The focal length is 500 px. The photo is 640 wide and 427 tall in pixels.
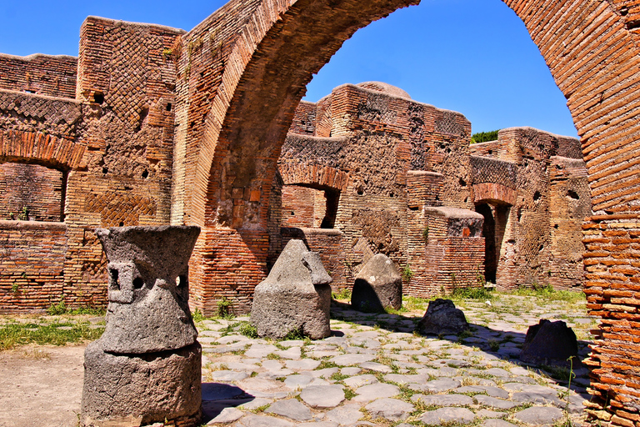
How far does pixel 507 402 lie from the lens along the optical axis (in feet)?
13.6

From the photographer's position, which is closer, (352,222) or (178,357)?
(178,357)

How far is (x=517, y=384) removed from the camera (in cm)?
470

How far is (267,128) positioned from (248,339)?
3.48 metres

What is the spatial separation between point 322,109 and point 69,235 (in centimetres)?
631

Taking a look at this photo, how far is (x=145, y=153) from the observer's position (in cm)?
914

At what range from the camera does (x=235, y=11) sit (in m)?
7.69

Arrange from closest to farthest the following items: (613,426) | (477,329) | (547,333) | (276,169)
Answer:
(613,426) → (547,333) → (477,329) → (276,169)

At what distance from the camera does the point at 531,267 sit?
14.2 m

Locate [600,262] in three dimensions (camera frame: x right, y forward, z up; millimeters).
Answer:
(1826, 3242, -317)

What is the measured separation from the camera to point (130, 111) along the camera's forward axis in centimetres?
901

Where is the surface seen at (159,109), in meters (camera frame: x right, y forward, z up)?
(-2.99, 9.28, 1.93)

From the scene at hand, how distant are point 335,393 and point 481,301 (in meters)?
7.57

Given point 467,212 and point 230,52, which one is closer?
point 230,52

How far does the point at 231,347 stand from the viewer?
5.99 metres

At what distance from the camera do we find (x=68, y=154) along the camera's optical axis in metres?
8.44

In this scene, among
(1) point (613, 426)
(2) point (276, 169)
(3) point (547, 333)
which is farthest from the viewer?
(2) point (276, 169)

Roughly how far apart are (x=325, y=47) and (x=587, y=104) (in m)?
4.46

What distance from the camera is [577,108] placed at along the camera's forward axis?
334 centimetres

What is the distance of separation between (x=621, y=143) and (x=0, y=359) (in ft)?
19.7

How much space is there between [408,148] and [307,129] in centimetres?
321

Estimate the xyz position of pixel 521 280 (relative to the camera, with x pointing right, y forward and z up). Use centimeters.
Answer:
(564, 1396, -188)

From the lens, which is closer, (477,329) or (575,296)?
(477,329)
